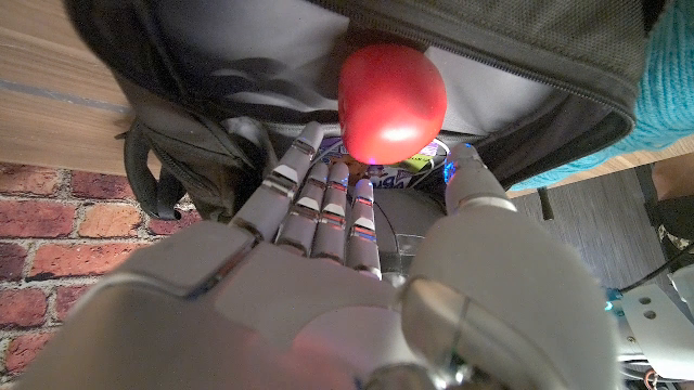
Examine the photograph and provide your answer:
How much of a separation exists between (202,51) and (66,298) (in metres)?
0.557

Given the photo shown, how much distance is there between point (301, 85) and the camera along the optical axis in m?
0.193

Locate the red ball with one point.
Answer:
[393,100]

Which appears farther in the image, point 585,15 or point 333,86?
point 333,86

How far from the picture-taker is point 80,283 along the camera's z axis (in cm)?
43.8

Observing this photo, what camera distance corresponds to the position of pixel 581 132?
0.166 m

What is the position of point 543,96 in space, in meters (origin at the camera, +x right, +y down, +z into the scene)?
(0.148, -0.076, 0.185)

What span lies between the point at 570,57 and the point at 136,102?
22.7 cm

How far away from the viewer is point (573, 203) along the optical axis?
5.473 ft

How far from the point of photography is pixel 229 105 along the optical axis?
0.661ft

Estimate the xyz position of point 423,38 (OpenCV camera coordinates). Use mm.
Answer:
(32, -68, 107)

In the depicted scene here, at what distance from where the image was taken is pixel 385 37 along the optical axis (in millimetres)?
156

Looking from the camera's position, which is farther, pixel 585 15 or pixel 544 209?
pixel 544 209

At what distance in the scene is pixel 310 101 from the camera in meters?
0.210

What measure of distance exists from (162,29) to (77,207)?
0.540 meters

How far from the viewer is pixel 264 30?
0.142 metres

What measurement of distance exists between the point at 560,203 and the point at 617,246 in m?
0.373

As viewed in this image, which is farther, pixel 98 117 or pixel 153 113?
pixel 98 117
